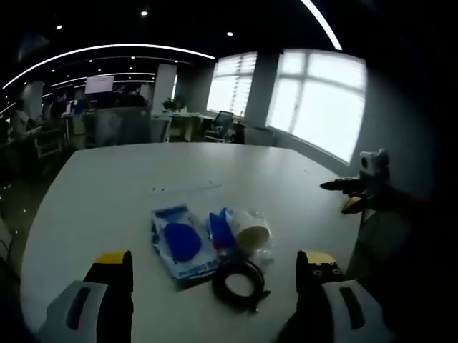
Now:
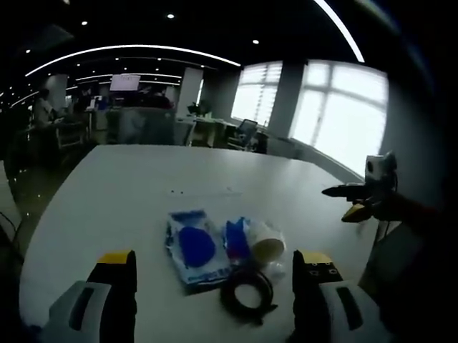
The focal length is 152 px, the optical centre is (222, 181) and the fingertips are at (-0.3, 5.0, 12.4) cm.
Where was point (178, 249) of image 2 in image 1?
[165, 246]
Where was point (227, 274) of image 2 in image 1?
[216, 266]
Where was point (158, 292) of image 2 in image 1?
[151, 291]
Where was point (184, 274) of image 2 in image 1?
[174, 270]
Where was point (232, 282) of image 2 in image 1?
[222, 273]
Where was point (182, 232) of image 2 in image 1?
[166, 229]
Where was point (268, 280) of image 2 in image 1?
[258, 268]
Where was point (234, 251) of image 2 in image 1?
[220, 242]
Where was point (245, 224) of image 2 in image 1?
[228, 214]
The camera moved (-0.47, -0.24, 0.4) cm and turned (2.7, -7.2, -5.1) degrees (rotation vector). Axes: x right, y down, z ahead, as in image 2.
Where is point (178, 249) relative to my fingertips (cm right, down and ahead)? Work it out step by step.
In image 1: (165, 246)
Lens distortion: too large to triangulate
Depth by eye ≈ 30.4 cm
Right of the camera ≈ -9.8 cm
Down from the camera ≈ 15.3 cm
From the fingertips = (right, down, depth) - fingertips = (-9.8, 15.3, 30.4) - (-0.3, 5.0, 12.4) = (-9.5, 10.3, 18.0) cm
Would closing now pinch that exact spot? no
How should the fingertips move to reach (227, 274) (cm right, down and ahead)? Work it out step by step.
In image 1: (216, 266)
Lens distortion: too large to triangulate
Depth by eye ≈ 27.0 cm
Right of the camera ≈ 0.9 cm
Down from the camera ≈ 19.2 cm
From the fingertips = (right, down, depth) - fingertips = (0.9, 19.2, 27.0) - (-0.3, 5.0, 12.4) = (1.2, 14.2, 14.6) cm
Would closing now pinch that exact spot? no
